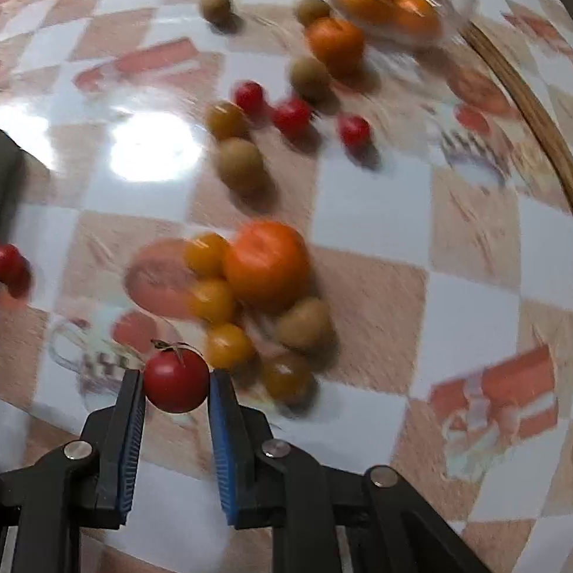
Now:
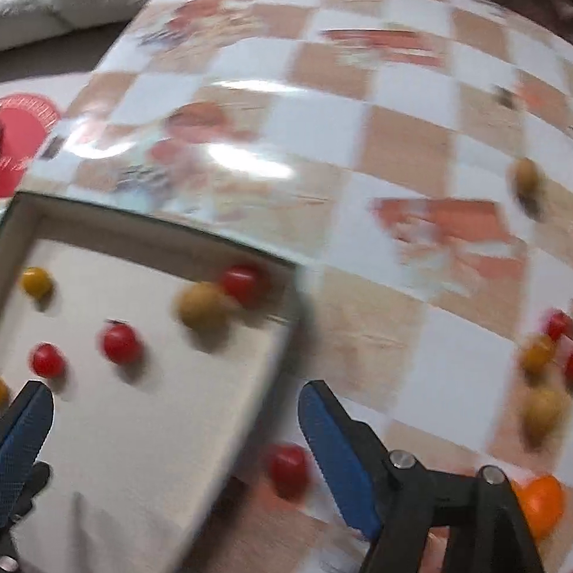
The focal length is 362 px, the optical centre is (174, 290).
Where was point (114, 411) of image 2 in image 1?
out of view
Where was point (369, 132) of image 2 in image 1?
[86, 34]
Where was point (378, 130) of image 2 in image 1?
[94, 30]
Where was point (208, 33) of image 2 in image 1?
[6, 11]
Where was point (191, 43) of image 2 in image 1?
out of view
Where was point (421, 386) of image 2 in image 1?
[106, 181]
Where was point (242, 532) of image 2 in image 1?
out of view
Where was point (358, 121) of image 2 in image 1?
[81, 31]
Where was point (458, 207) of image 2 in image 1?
[146, 53]
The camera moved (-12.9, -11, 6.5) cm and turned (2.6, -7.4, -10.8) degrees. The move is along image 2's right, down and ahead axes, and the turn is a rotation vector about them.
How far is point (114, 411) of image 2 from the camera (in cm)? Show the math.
In image 1: out of view, so can't triangulate
Depth by eye: about 20.2 cm
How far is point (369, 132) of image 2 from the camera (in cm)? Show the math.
In image 1: (86, 34)
Lens distortion: too large to triangulate
Depth by eye: about 19.6 cm
